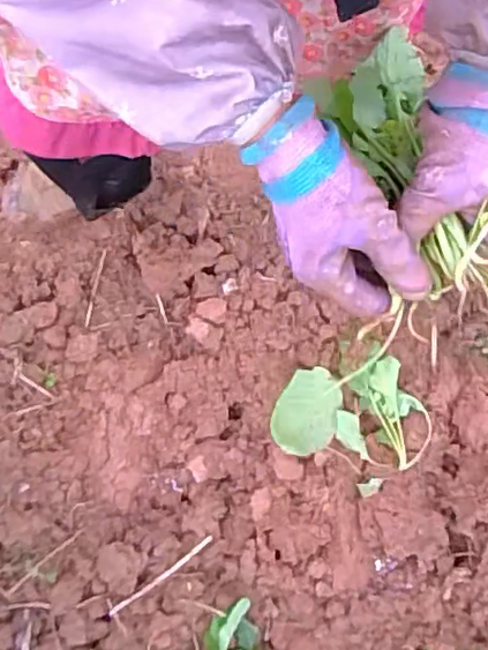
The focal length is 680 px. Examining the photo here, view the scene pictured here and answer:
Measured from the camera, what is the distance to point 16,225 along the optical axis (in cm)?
108.7

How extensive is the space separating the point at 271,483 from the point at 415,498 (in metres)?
0.22

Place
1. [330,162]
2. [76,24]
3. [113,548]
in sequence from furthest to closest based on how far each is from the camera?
[113,548] → [330,162] → [76,24]

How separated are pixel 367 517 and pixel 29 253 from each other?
64.9 cm

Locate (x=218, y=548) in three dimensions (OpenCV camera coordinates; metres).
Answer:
(-0.033, 0.312, 1.007)

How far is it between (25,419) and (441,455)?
611 millimetres

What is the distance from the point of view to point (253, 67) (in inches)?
13.28

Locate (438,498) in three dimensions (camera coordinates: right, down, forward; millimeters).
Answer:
(292, 255, 1031)

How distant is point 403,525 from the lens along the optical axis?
1029 mm

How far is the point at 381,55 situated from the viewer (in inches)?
21.03

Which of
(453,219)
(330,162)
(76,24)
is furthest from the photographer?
(453,219)

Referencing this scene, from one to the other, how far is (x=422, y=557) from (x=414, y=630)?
97mm

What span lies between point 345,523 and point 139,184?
0.58m

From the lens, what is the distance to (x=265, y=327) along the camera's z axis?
106.8cm

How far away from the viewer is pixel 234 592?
1.00 meters

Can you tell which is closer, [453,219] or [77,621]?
[453,219]

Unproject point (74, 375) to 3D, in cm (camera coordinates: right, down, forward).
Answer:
(-24.6, 7.0, 103.2)

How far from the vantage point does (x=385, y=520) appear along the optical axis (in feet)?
3.35

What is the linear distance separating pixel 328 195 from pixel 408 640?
32.26 inches

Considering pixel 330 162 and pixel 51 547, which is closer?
pixel 330 162

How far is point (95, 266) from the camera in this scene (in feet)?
3.51

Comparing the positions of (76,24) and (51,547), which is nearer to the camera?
(76,24)

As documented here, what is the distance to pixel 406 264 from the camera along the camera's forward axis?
1.282ft
